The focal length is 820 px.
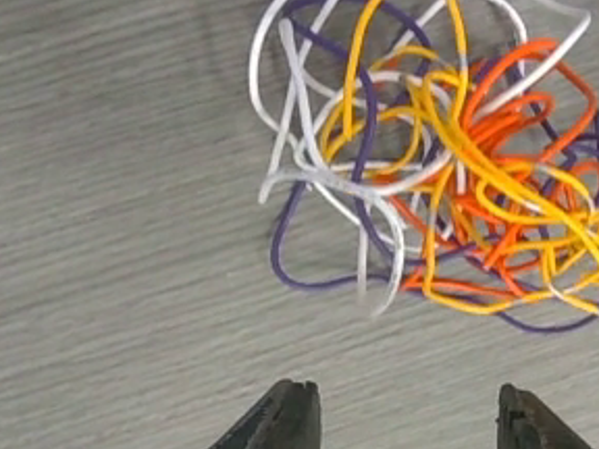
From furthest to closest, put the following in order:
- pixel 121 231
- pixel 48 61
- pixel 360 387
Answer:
pixel 360 387, pixel 121 231, pixel 48 61

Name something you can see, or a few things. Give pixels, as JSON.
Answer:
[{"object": "cables", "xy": [454, 165]}]

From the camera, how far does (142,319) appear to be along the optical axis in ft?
0.744

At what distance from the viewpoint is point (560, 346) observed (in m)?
0.249

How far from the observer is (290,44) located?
18.5 cm

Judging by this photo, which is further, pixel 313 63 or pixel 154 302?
pixel 154 302

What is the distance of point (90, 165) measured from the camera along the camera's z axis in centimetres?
20.5

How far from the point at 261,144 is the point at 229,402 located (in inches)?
3.20

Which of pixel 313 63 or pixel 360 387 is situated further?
pixel 360 387

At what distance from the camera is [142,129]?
0.665 ft

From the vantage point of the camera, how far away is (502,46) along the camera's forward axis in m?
0.202

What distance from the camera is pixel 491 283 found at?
0.763ft

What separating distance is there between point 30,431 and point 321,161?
0.117 m

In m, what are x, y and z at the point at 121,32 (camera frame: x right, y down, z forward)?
(-0.038, -0.042, 0.192)

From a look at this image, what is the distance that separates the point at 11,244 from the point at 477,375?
0.451ft

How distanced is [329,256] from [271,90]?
49mm

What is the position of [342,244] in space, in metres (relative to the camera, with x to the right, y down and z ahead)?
(0.012, 0.006, 0.223)

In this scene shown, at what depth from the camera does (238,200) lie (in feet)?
0.701
